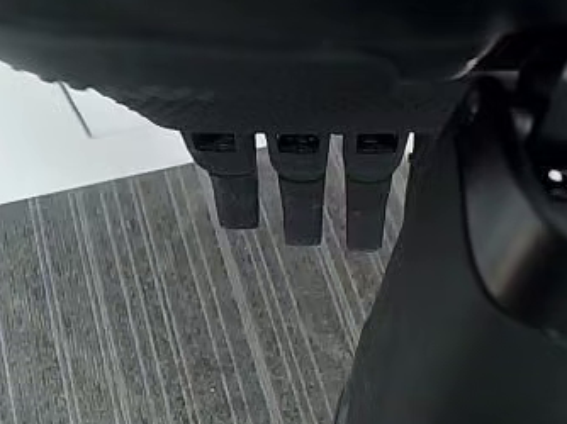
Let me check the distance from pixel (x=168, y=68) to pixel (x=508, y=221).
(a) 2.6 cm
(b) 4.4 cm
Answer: b
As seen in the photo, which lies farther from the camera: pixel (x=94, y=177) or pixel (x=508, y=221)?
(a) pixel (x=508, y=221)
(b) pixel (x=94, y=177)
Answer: b
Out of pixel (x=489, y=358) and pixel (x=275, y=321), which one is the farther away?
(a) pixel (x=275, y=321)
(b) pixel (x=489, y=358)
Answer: a
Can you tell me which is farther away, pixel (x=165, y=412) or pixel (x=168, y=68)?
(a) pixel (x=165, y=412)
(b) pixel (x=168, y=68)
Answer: a
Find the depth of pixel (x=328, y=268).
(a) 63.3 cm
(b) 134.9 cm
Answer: a
